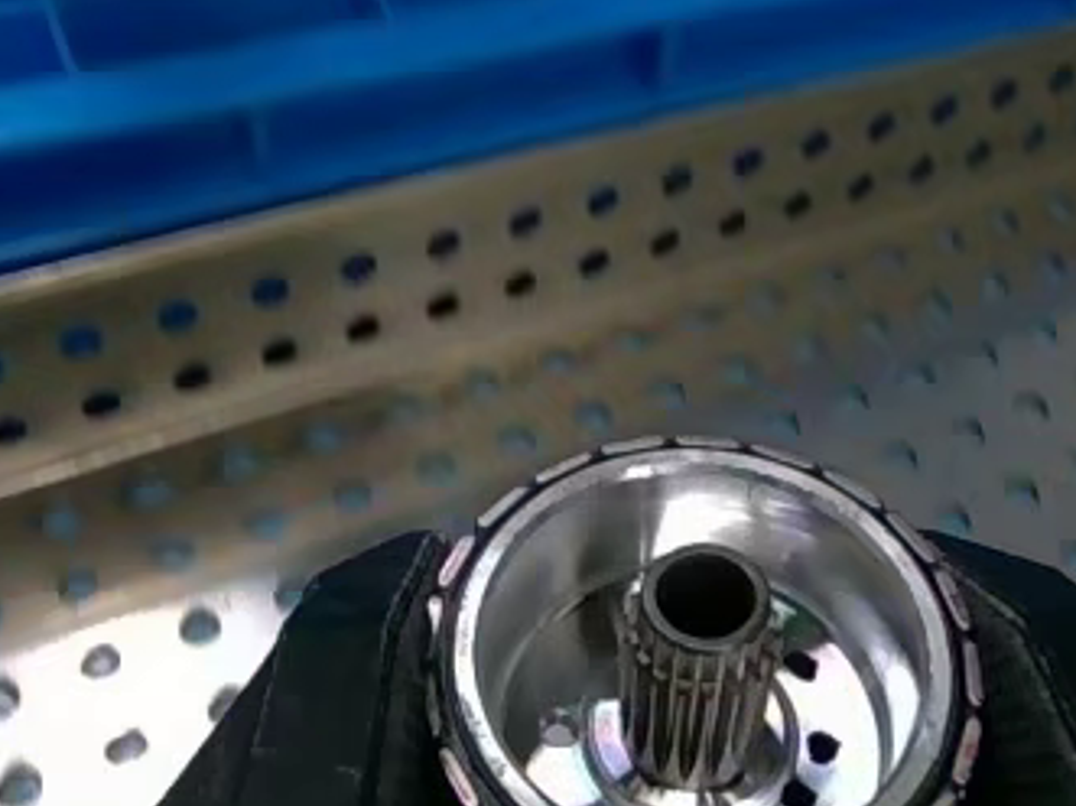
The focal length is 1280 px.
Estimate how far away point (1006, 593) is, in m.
0.080
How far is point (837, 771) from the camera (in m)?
0.082
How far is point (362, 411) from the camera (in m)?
0.225
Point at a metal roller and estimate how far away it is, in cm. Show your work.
Location: (703, 726)
Opposite edges: (440, 732), (976, 732)
Span in the image = 976 − 440 = 536 px
True span ≈ 3.2 cm
Distance from the camera = focal length × true span ÷ span in the image = 1280 × 3.2 ÷ 536 = 7.6 cm
